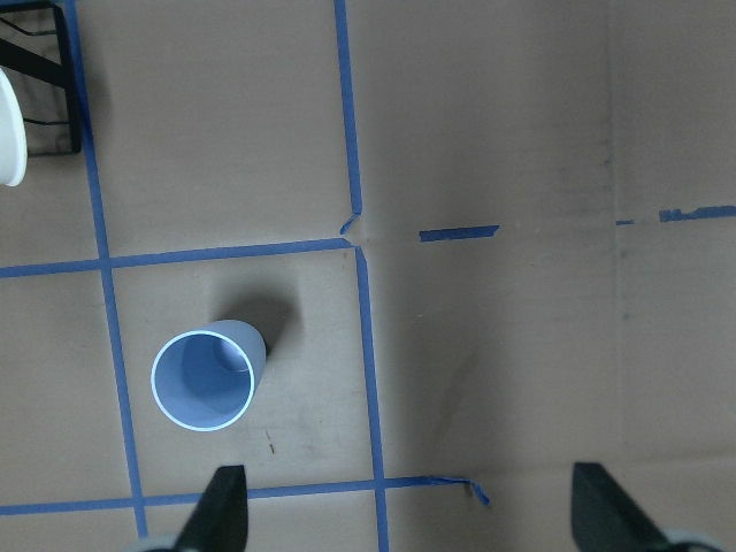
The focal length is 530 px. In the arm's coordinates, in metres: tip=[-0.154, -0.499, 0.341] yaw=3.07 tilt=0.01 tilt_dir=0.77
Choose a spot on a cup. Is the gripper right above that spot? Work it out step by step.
Cup: at (205, 373)
Going straight down, the gripper lands at: (387, 296)
Error right in the picture ≈ -0.168 m
Error up in the picture ≈ -0.065 m
Picture right, in the arm's axes = (cos(yaw), sin(yaw)) = (cos(3.07), sin(3.07)) = (-0.997, 0.072)
Picture up, in the arm's axes = (-sin(yaw), cos(yaw)) = (-0.072, -0.997)
Move = error right × picture right + error up × picture up = -0.168 × (-0.997, 0.072) + (-0.065) × (-0.072, -0.997) = (0.172, 0.053) m
Goal = tip + move = (-0.154, -0.499) + (0.172, 0.053) = (0.018, -0.446) m
Length of the move = √(0.172² + 0.053²) = 0.180 m
Lined up (within 0.02 m)? 0.180 ≥ 0.02, so no
